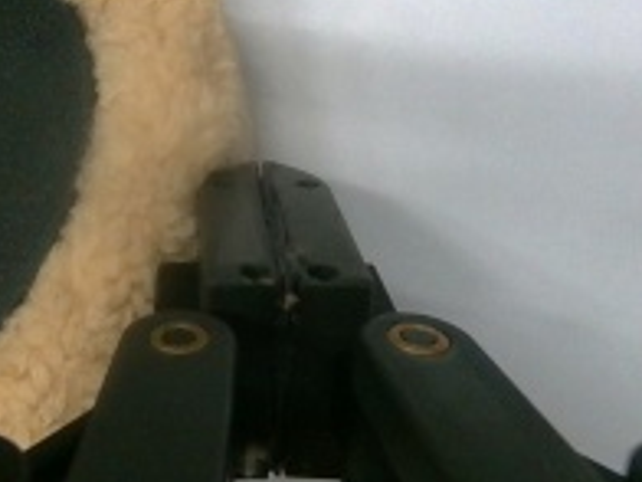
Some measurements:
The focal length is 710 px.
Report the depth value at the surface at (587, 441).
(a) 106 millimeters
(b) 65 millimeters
(a) 106 millimeters
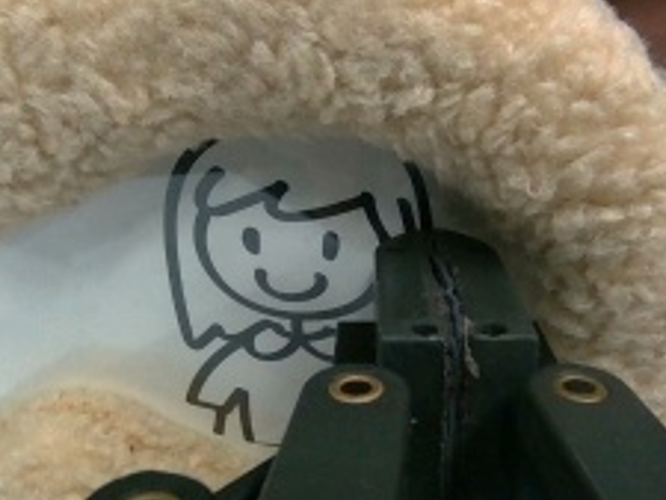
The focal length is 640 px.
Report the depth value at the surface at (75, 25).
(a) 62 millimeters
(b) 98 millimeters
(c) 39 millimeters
(b) 98 millimeters
